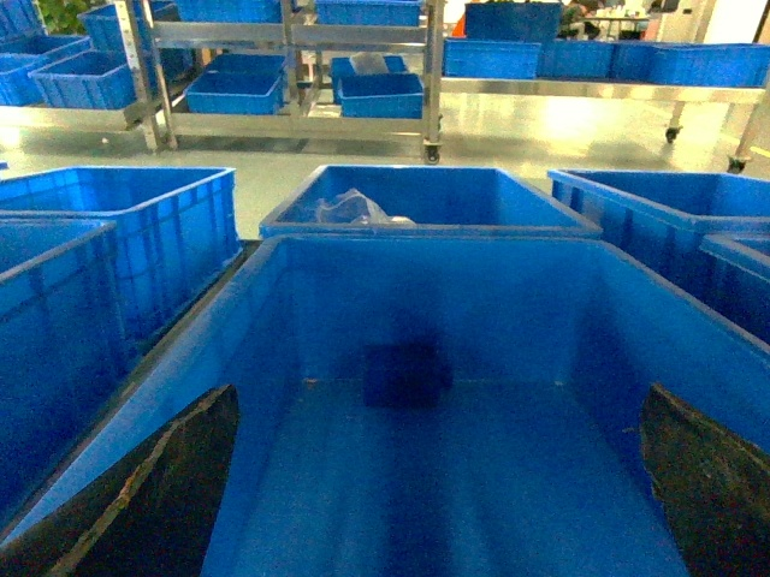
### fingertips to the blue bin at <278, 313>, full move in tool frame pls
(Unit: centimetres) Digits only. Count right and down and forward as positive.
-11.0, 15.6, 28.5

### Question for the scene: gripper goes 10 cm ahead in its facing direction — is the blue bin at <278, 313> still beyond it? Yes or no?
yes

